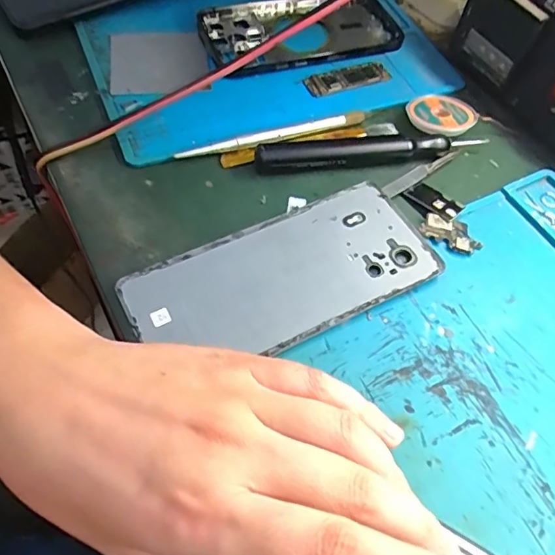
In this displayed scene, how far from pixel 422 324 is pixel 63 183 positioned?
0.714ft

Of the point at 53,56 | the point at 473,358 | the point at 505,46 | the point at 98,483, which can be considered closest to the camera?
the point at 98,483

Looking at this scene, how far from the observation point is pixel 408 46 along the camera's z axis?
0.378 metres

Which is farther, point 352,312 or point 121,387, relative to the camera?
point 352,312

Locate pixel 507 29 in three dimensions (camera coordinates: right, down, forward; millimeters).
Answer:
(142, -154, 316)

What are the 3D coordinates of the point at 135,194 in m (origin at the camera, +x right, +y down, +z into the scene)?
(-0.082, -0.048, 0.294)

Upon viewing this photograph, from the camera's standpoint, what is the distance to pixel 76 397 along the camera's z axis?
0.173m

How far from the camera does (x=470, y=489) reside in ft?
0.721

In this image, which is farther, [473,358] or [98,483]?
[473,358]

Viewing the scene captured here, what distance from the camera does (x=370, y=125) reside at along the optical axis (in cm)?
34.0

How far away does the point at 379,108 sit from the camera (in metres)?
0.344

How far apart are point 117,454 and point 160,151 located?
20.2 centimetres

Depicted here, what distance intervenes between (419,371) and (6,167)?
40.65 inches

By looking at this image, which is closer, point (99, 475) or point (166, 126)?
point (99, 475)

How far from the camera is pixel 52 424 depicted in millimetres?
168

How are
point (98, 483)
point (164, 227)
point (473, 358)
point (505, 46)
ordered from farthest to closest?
1. point (505, 46)
2. point (164, 227)
3. point (473, 358)
4. point (98, 483)

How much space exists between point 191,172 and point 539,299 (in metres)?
0.208

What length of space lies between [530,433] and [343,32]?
30.1 centimetres

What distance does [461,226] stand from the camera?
0.294 m

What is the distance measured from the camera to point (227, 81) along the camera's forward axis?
0.340 meters

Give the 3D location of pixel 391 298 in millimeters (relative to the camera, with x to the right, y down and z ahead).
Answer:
(59, 11, 263)

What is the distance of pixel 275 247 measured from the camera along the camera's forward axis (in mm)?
277

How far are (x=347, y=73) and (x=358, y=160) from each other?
8.1cm
